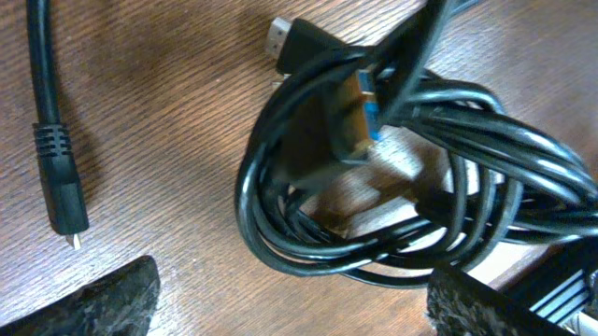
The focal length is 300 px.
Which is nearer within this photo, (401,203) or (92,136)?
(92,136)

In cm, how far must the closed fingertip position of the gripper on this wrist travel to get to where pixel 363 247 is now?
5.9

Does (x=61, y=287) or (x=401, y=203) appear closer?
(x=61, y=287)

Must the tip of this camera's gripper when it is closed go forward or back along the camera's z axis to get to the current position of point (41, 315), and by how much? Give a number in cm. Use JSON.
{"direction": "back", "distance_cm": 3.6}

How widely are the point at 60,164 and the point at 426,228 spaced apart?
0.530ft

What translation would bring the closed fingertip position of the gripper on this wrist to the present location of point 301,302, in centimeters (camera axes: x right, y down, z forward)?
(0.2, 4.6, 8.3)

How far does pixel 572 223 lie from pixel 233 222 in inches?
5.37

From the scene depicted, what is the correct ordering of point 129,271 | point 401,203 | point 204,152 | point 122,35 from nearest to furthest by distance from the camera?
point 129,271 → point 122,35 → point 204,152 → point 401,203

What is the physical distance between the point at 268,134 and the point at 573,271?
0.974 feet

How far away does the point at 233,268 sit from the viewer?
154mm

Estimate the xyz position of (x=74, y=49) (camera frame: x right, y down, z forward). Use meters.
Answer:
(-0.076, -0.041, 0.102)

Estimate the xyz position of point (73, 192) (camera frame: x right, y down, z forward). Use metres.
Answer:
(-0.078, 0.008, 0.104)

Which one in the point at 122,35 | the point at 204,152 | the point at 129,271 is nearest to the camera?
the point at 129,271

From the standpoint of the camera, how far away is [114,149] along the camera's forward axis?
4.59 inches

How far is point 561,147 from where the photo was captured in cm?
9.5

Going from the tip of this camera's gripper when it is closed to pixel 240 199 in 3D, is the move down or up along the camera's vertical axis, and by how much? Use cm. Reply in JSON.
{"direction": "up", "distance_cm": 2.5}

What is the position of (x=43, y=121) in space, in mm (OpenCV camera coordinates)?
(-85, -15, 99)

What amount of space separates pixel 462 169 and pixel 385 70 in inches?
2.86

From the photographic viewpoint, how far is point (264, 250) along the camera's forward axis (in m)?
0.106

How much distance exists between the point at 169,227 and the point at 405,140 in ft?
0.407

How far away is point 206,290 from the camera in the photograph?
153 millimetres

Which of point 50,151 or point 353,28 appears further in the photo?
point 353,28

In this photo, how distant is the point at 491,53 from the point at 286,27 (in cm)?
11.6

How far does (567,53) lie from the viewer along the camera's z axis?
177 millimetres

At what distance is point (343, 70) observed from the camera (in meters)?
0.074

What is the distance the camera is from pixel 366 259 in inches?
5.68

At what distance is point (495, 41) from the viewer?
0.516 ft
